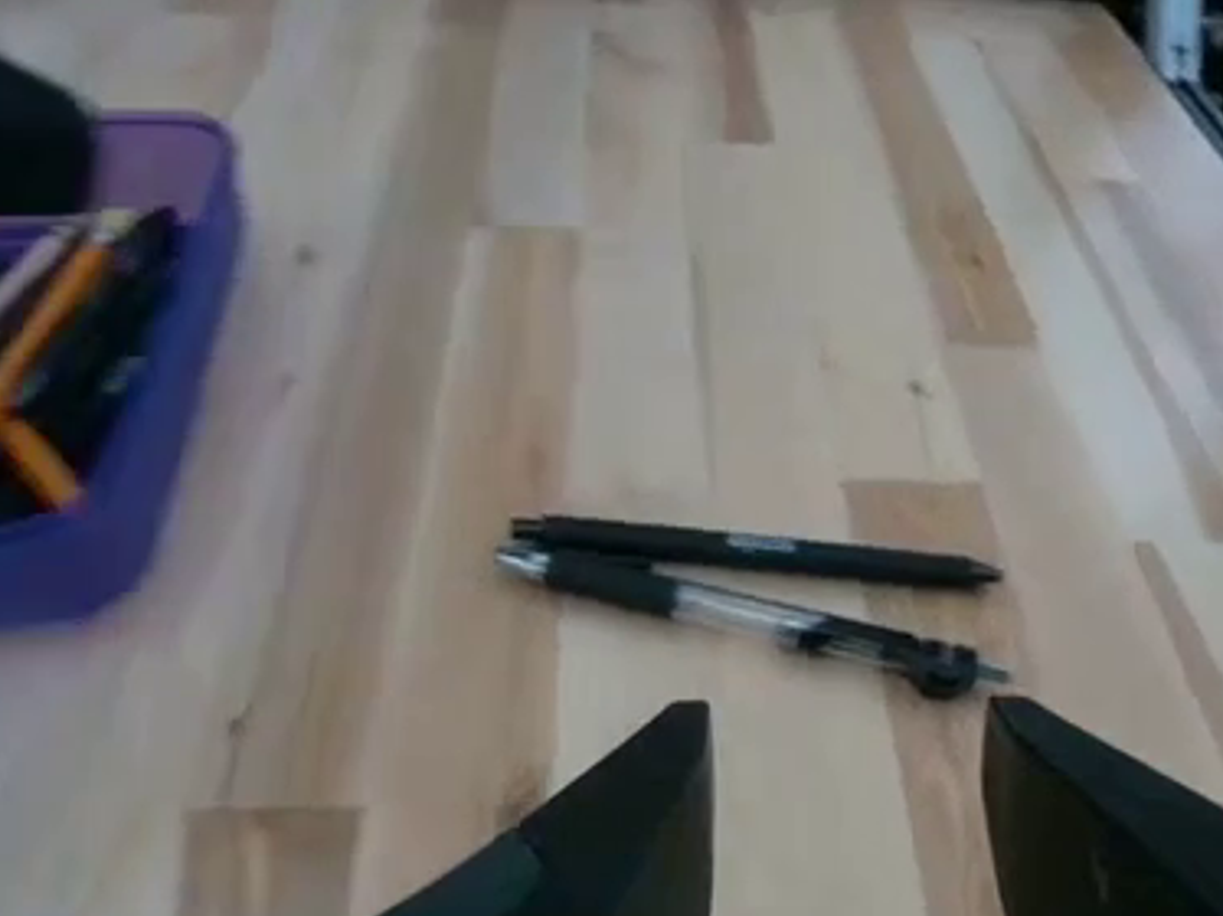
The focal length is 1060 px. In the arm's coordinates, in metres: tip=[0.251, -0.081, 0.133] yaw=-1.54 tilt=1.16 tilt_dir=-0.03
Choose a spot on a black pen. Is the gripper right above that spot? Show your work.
Black pen: at (649, 541)
Spot straight below the gripper: below the image
Offset right in the image: about -0.027 m
Offset up in the image: about 0.162 m
Image right, in the arm's axes = (cos(yaw), sin(yaw)) = (cos(-1.54), sin(-1.54)) = (0.031, -1.000)
Image up, in the arm's axes = (-sin(yaw), cos(yaw)) = (1.000, 0.031)
Move = offset right * image right + offset up * image up = -0.027 * (0.031, -1.000) + 0.162 * (1.000, 0.031) = (0.161, 0.032) m
Target = tip + move = (0.251, -0.081) + (0.161, 0.032) = (0.412, -0.049) m
Length of the move = sqrt(0.161^2 + 0.032^2) = 0.164 m
Lined up (within 0.02 m)? 0.164 >= 0.02, so no
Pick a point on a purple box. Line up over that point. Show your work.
Purple box: at (11, 574)
Spot straight below the gripper: below the image
Offset right in the image: about -0.177 m
Offset up in the image: about 0.113 m
Image right, in the arm's axes = (cos(yaw), sin(yaw)) = (cos(-1.54), sin(-1.54)) = (0.031, -1.000)
Image up, in the arm's axes = (-sin(yaw), cos(yaw)) = (1.000, 0.031)
Move = offset right * image right + offset up * image up = -0.177 * (0.031, -1.000) + 0.113 * (1.000, 0.031) = (0.108, 0.181) m
Target = tip + move = (0.251, -0.081) + (0.108, 0.181) = (0.359, 0.100) m
Length of the move = sqrt(0.108^2 + 0.181^2) = 0.211 m
Already lined up (within 0.02 m)? 0.211 >= 0.02, so no
